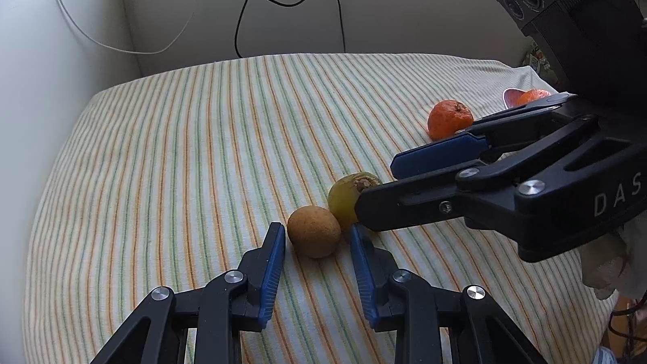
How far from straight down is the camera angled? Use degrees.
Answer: 37
